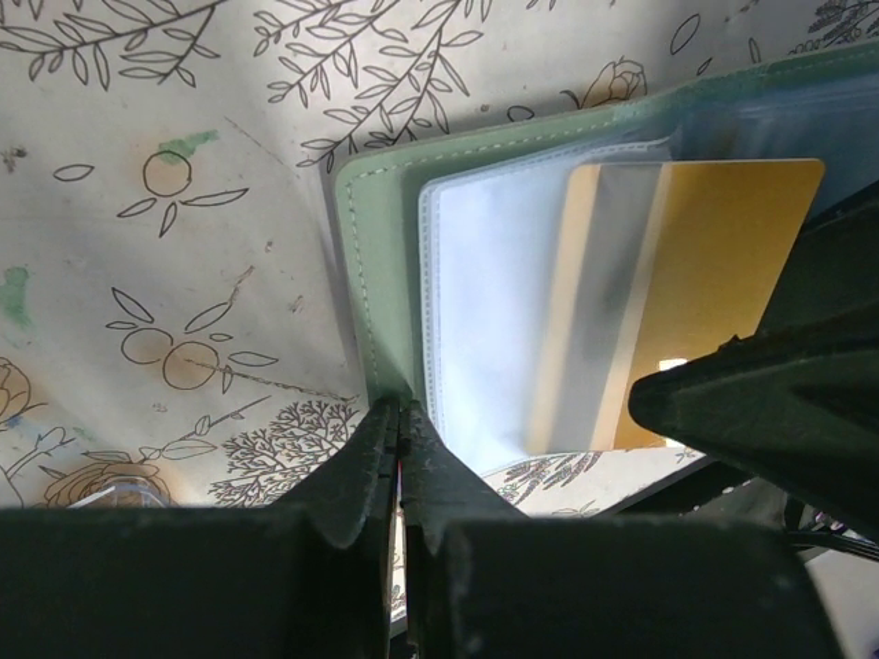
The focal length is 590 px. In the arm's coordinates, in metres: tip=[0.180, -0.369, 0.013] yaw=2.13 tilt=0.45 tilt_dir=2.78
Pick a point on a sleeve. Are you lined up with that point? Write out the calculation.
Sleeve: at (493, 316)
Where the gripper would land: (391, 401)
Gap right in the picture ≈ 0.022 m
Gap up in the picture ≈ 0.026 m
Picture right, in the arm's axes = (cos(yaw), sin(yaw)) = (cos(2.13), sin(2.13)) = (-0.531, 0.848)
Picture up, in the arm's axes = (-sin(yaw), cos(yaw)) = (-0.848, -0.531)
Move = gap right · picture right + gap up · picture up = 0.022 · (-0.531, 0.848) + 0.026 · (-0.848, -0.531) = (-0.034, 0.005) m
New position = tip + move = (0.180, -0.369) + (-0.034, 0.005) = (0.146, -0.364) m
Distance to move = √((-0.034)² + 0.005²) = 0.034 m
Lined up (within 0.02 m)? 0.034 ≥ 0.02, so no
